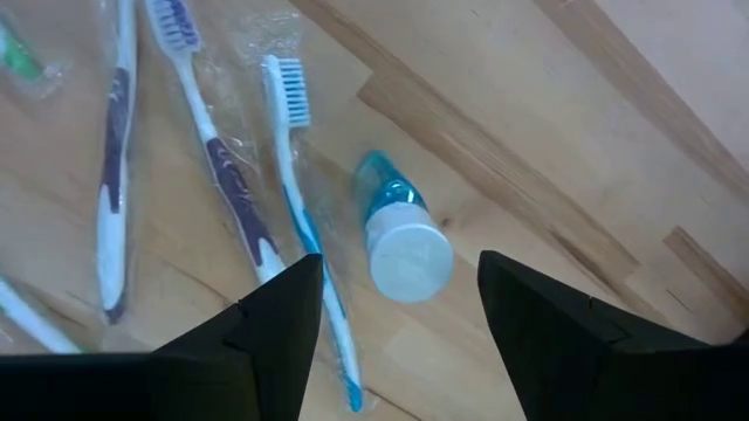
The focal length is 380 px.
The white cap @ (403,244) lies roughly 1.4 centimeters from the fingertips.
